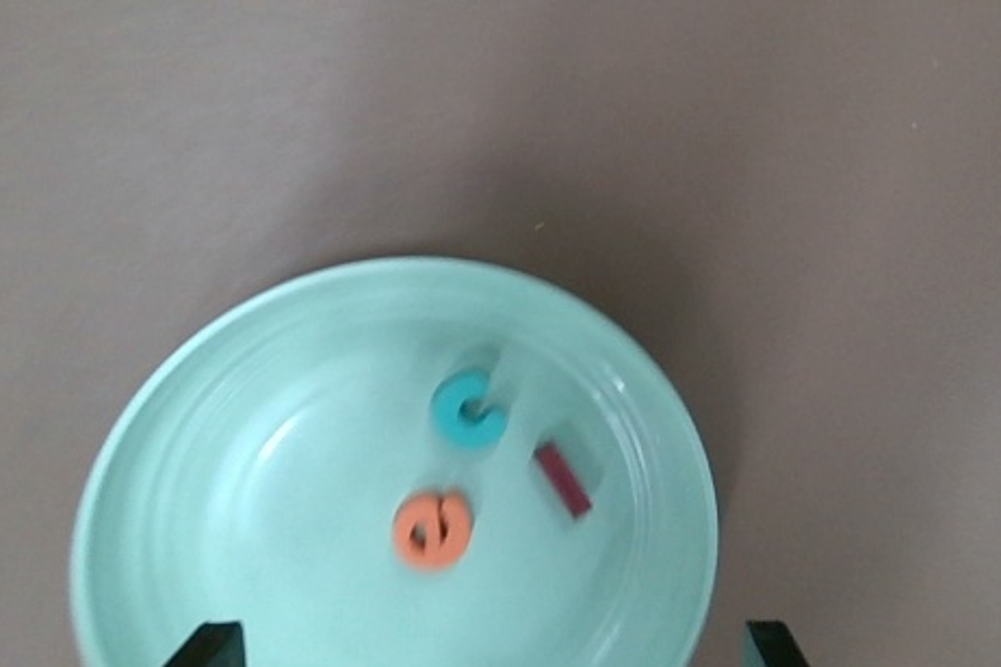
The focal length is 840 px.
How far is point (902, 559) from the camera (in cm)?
33.0
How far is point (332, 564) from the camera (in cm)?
28.0
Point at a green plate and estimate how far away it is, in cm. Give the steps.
Position in the image: (174, 421)
Edges: (72, 544), (716, 544)
Size in the image = 716 - 72 = 644 px
Real size: about 19.9 cm
Distance from the camera = focal length * real size / size in the image = 840 * 19.9 / 644 = 26.0 cm
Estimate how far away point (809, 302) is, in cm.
30.4
